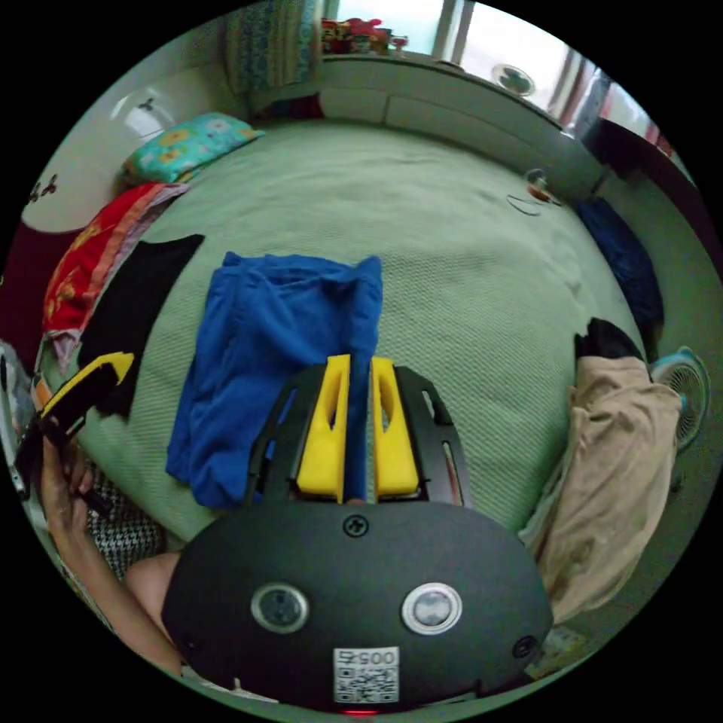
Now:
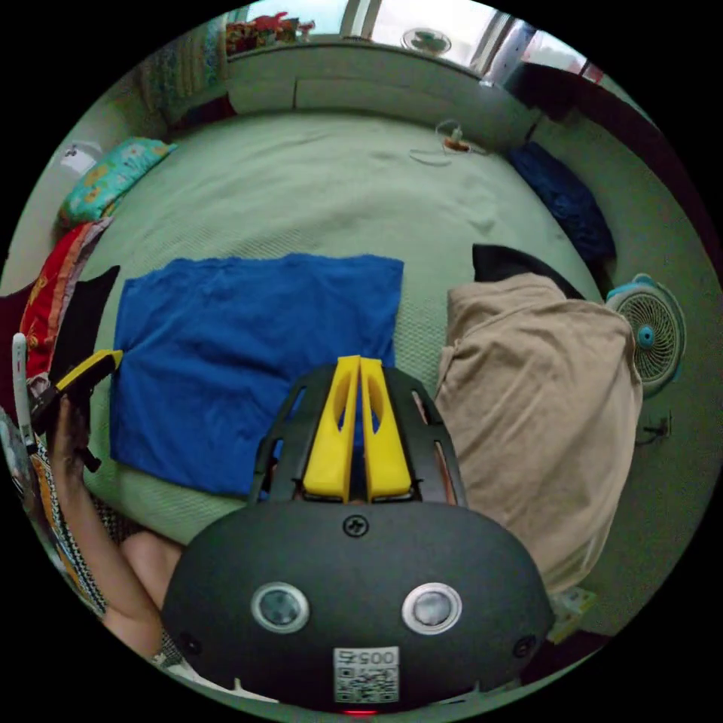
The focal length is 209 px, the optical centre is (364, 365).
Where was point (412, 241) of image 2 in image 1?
[532, 296]
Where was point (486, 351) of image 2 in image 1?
[615, 418]
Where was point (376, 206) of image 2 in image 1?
[499, 252]
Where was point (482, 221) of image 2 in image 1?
[573, 282]
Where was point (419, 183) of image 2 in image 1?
[524, 233]
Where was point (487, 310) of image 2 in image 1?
[610, 383]
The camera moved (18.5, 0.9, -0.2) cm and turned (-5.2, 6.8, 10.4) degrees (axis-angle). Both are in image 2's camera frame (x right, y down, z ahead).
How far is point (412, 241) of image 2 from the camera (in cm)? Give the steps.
Same point in image 1: (532, 296)
Lens distortion: too large to triangulate
Depth ~ 37.1 cm
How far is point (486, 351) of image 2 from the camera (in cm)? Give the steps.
Same point in image 1: (615, 418)
Lens distortion: too large to triangulate
Depth ~ 18.2 cm
